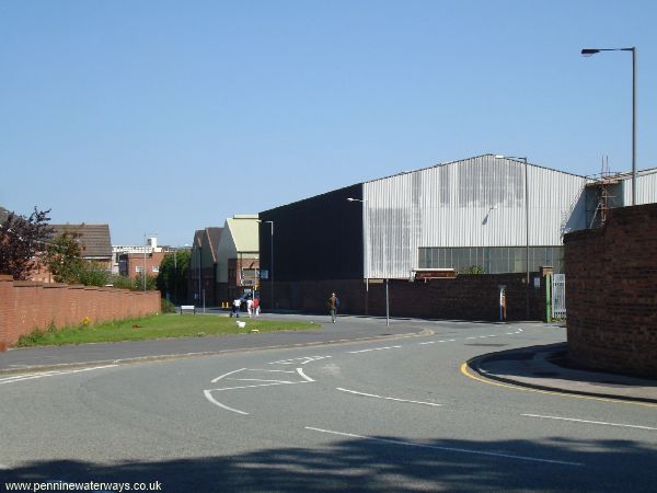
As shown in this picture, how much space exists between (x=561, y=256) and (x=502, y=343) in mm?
43354

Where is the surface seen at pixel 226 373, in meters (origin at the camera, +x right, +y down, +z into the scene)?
(-2.52, 3.11, 22.16)

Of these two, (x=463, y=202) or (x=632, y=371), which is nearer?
(x=632, y=371)

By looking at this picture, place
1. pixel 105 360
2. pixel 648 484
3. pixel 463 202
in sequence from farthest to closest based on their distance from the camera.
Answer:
pixel 463 202, pixel 105 360, pixel 648 484

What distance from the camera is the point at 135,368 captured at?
24.2 meters

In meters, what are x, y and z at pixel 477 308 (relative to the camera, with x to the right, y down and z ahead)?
(9.33, 3.86, 56.31)

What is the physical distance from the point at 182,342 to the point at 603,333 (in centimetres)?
1871

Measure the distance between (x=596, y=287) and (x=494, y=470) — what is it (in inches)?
475

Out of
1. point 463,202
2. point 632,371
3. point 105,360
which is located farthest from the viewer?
point 463,202

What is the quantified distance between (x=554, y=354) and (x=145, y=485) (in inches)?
714

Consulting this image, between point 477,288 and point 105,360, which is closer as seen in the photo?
point 105,360

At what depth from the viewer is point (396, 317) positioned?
64500 millimetres

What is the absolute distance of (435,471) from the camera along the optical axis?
9438mm

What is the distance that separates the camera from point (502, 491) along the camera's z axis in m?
8.49

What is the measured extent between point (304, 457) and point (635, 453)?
384 cm

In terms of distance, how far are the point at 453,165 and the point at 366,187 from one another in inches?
282

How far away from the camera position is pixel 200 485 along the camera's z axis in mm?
8789

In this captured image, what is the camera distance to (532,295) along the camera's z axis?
51.7m

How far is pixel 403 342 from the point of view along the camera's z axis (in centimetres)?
3472

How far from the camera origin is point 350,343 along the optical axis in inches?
1394

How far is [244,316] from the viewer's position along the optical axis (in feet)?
223

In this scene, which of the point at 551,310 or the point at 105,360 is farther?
the point at 551,310

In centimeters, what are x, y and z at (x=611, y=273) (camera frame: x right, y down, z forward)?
(620, 59, 1975)
